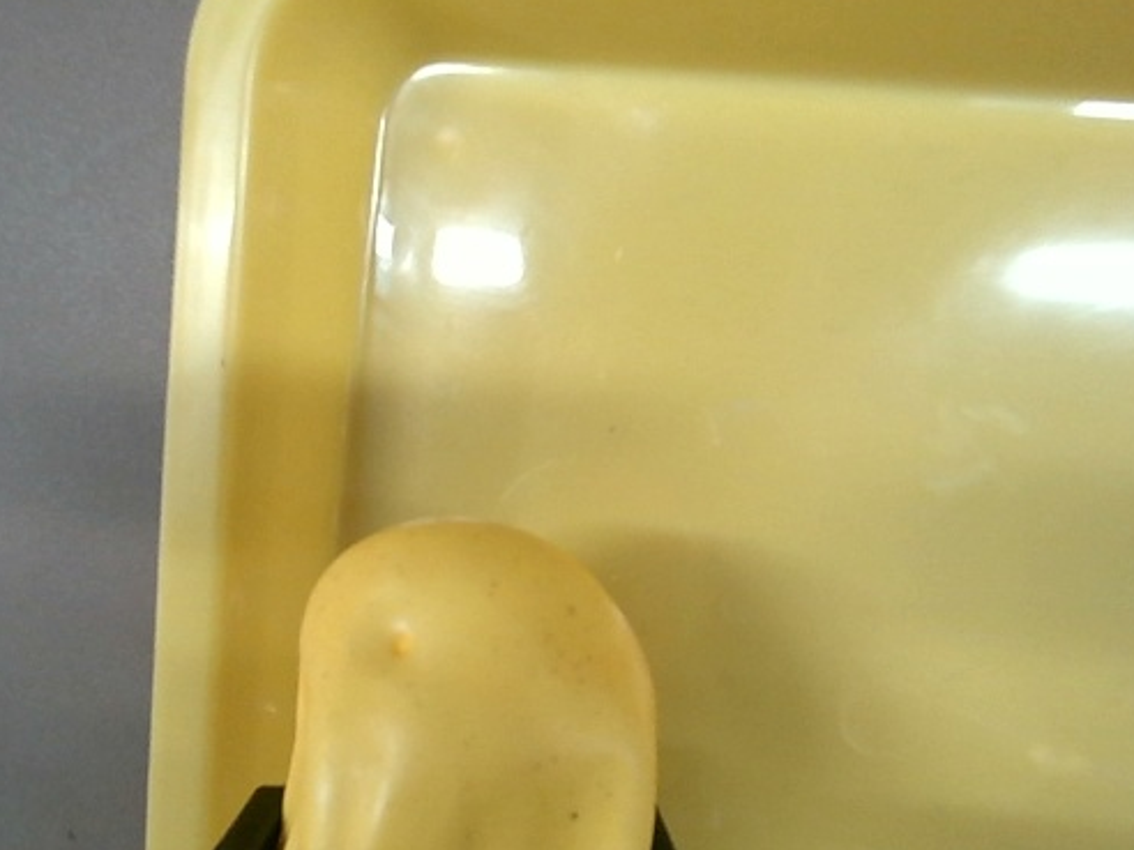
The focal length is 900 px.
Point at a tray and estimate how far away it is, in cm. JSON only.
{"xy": [807, 293], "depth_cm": 17.3}
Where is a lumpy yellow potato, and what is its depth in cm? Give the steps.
Location: (473, 775)
Endpoints: (289, 787), (651, 826)
Apparent size = sqrt((651 - 289)^2 + (826 - 787)^2) = 364 px
True size: about 5.2 cm
Depth = focal length * true size / apparent size = 900 * 5.2 / 364 = 12.9 cm
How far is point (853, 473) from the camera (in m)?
0.18
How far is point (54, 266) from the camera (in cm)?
21.0
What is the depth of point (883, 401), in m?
0.17
